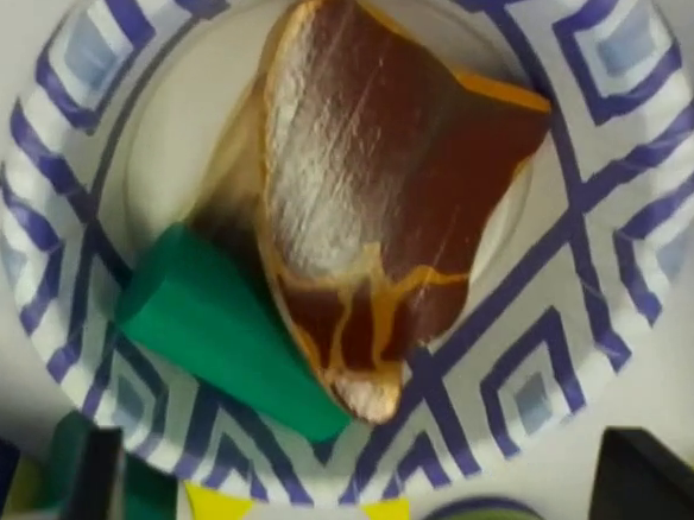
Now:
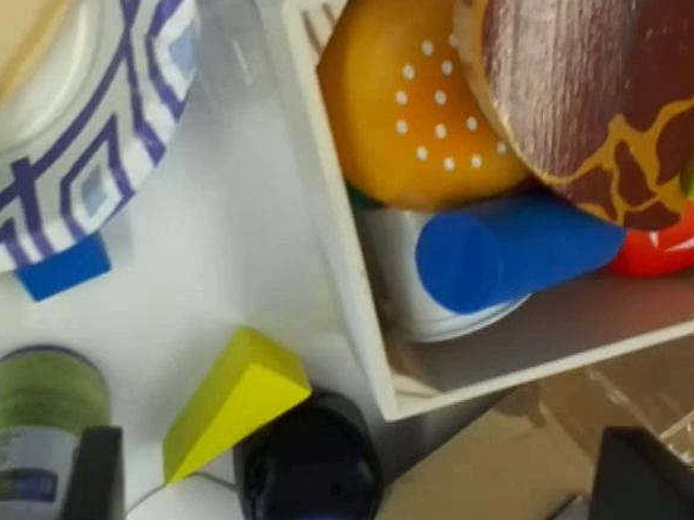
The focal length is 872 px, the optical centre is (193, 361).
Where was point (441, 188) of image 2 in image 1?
out of view
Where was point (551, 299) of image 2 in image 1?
out of view
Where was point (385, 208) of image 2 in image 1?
out of view
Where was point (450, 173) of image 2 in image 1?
out of view
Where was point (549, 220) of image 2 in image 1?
out of view
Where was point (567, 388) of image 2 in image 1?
out of view
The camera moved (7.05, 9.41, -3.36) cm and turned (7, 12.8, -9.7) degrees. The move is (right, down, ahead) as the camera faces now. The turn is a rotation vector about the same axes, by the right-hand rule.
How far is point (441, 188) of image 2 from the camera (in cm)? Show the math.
Same point in image 1: out of view, so can't triangulate
Estimated depth ≈ 24.3 cm
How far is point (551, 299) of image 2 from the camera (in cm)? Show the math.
Same point in image 1: out of view, so can't triangulate
Estimated depth ≈ 28.5 cm
